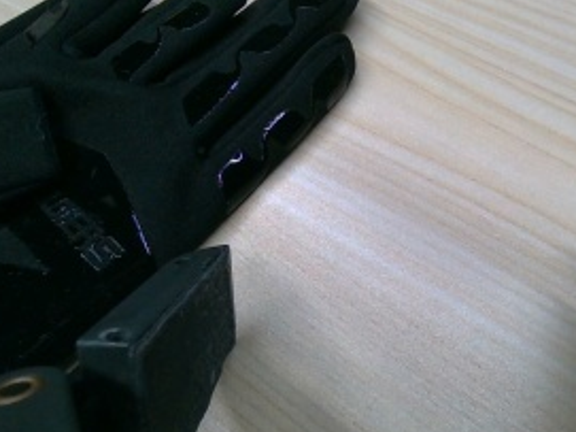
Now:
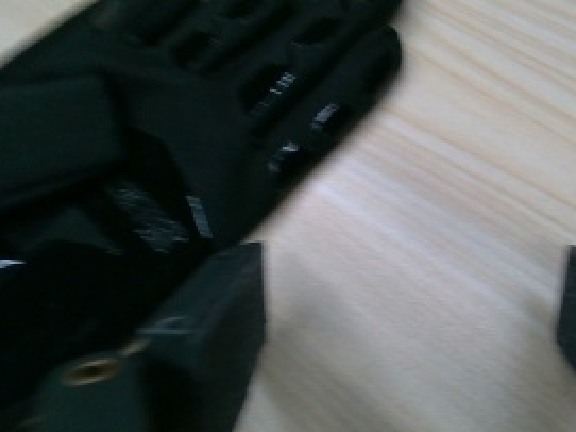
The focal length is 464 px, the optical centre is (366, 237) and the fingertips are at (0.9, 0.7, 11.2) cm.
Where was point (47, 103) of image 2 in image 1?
out of view
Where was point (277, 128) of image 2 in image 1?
[224, 138]
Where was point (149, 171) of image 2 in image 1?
[87, 186]
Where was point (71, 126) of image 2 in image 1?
[2, 141]
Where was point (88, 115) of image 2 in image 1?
[21, 130]
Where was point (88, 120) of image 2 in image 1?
[21, 134]
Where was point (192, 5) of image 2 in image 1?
[135, 16]
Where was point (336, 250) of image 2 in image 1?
[291, 260]
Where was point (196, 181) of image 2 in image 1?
[137, 196]
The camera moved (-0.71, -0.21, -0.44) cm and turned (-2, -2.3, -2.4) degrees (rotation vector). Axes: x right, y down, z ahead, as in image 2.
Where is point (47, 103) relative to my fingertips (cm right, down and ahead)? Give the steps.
Match in image 1: out of view, so can't triangulate
Depth ≈ 11.8 cm
Right of the camera = (x − centre x) × depth / focal length = (47 − 366) × 11.8 / 464 = -8.1 cm
Down from the camera = (y − centre y) × depth / focal length = (103 − 237) × 11.8 / 464 = -3.4 cm
Offset = (right, down, depth) − fingertips = (-8.1, -3.4, 11.8) − (0.9, 0.7, 11.2) = (-9.0, -4.1, 0.6) cm
Between the fingers? no
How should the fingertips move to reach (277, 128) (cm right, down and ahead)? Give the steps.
Match in image 1: (224, 138)
Lens distortion: small
Without the rotation = (224, 138) rotated by (2, 2.3, 2.4) degrees = (248, 117)
Parallax in x = 248 − 277 = -29 px
Pixels from centre = 248 − 366 = -118 px
Depth = (focal length × move right − pixels from centre × move ahead) / parallax = (464 × (-0.71) − (-118) × (-0.44)) / (-29) = (-329.44 − 51.92) / (-29) = -381.36 / (-29) = 13.2 cm
Right of the camera = (x − centre x) × depth / focal length = (277 − 366) × 13.2 / 464 = -2.5 cm
Down from the camera = (y − centre y) × depth / focal length = (128 − 237) × 13.2 / 464 = -3.1 cm
Offset = (right, down, depth) − fingertips = (-2.5, -3.1, 13.2) − (0.9, 0.7, 11.2) = (-3.4, -3.8, 2.0) cm
Between the fingers? no
